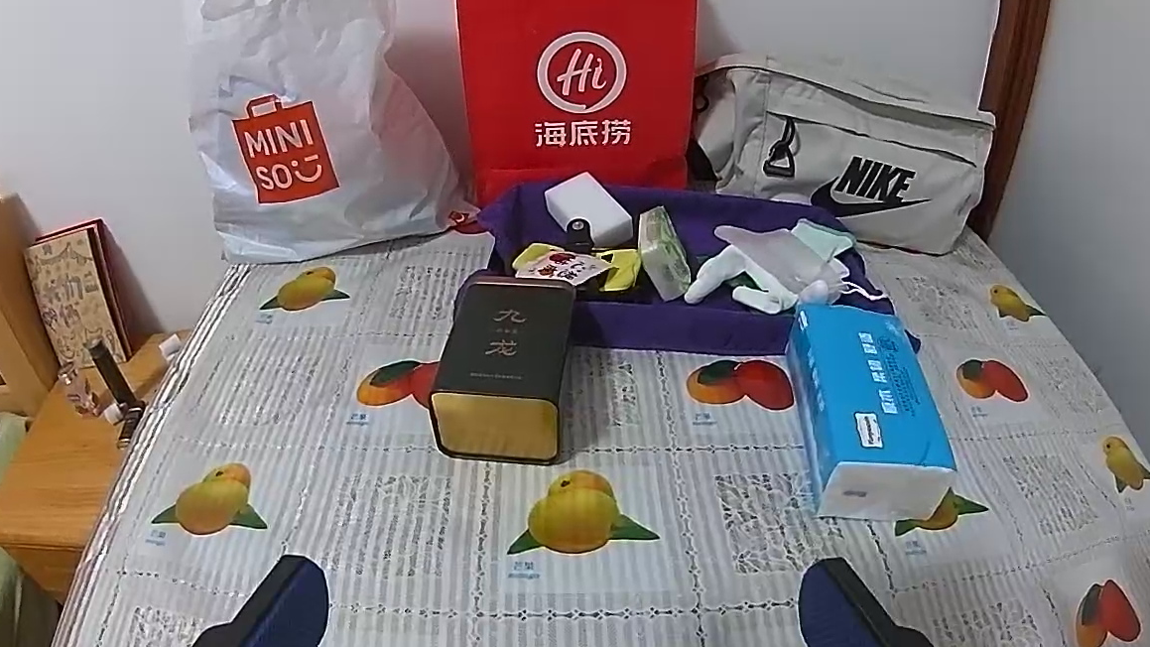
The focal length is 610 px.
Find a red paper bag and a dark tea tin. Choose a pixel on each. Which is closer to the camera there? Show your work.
Red paper bag: pixel (575, 72), depth ≈ 53.0 cm
Dark tea tin: pixel (505, 375), depth ≈ 36.7 cm
Depths: 36.7 < 53.0
Closer: dark tea tin
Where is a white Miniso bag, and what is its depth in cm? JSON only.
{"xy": [297, 102], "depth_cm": 43.6}
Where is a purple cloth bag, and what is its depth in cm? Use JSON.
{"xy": [674, 325], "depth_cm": 46.2}
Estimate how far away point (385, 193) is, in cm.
53.2
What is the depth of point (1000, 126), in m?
0.655
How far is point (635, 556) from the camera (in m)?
0.346
